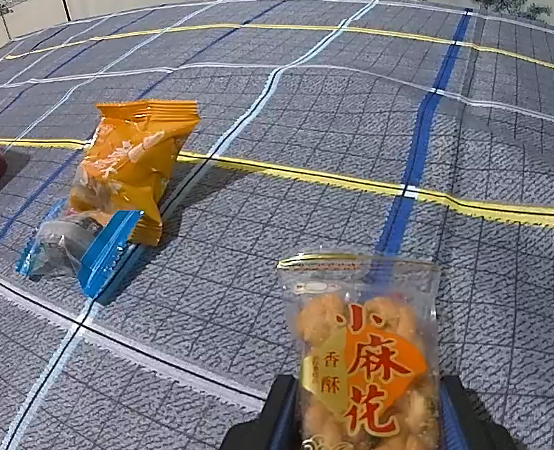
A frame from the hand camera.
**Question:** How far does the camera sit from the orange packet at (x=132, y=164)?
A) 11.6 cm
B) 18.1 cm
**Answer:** B

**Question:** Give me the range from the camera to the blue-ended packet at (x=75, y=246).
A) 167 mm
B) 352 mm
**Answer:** A

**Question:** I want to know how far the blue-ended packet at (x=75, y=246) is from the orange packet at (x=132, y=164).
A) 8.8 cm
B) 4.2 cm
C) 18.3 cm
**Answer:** B

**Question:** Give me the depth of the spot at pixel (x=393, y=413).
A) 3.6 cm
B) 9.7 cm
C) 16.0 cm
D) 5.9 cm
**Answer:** B

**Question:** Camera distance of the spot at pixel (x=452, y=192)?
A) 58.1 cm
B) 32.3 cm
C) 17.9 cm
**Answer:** C

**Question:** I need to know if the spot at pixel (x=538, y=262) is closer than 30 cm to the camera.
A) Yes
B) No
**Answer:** A

